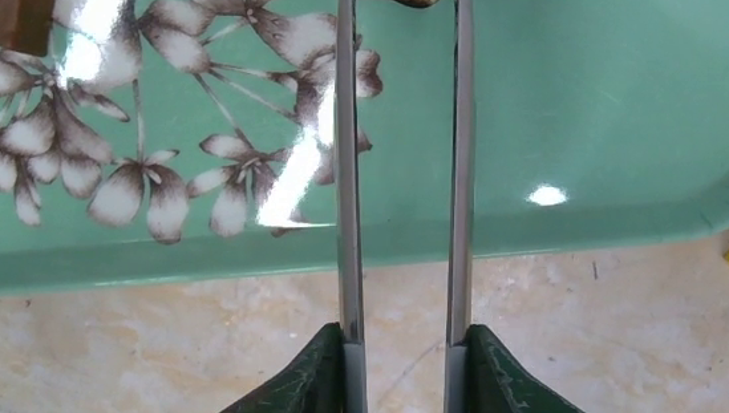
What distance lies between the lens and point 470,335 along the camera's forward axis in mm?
130

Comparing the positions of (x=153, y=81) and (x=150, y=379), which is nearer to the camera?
(x=153, y=81)

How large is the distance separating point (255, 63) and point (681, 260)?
0.17 metres

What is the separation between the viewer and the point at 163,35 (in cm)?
20.1

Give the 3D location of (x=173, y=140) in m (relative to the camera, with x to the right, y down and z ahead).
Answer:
(-0.065, -0.022, 0.208)

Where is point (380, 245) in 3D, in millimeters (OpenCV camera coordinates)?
(6, 14, 206)

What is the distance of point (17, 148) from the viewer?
21.2 cm

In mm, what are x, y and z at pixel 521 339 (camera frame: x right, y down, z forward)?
(62, 53, 220)

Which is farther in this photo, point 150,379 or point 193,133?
point 150,379

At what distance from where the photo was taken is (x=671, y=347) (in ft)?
0.71

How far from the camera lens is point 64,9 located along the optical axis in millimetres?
201

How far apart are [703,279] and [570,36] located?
0.11 m

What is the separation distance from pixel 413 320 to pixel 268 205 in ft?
0.23

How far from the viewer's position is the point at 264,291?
0.22 m

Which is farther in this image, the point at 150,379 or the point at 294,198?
the point at 150,379

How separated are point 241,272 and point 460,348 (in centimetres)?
10.7

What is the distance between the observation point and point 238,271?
208 mm

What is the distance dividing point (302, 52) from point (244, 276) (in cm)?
7.9

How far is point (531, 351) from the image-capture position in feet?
0.72

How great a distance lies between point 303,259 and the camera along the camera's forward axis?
0.21 meters

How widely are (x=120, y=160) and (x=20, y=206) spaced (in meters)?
0.04
